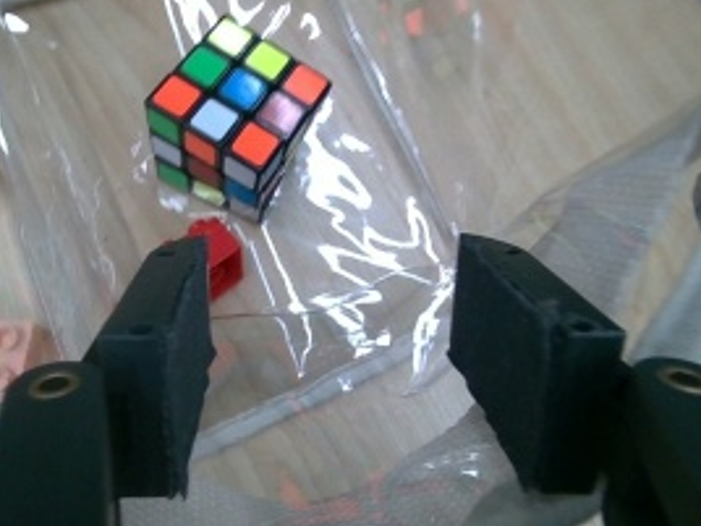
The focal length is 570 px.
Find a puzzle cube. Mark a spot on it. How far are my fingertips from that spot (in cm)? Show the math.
Where the fingertips would meet: at (329, 271), depth ≈ 11.2 cm
Puzzle cube: at (234, 105), depth ≈ 22.7 cm
Forward = object depth − fingertip depth = 22.7 − 11.2 = 11.5 cm
Right of the fingertips ≈ -2.9 cm
Down from the fingertips ≈ -5.9 cm
Distance = √(forward² + right² + down²) = √(11.5² + (-2.9)² + (-5.9)²) = 13.2 cm
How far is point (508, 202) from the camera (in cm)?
30.2
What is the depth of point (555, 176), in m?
0.312
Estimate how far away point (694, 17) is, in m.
0.368
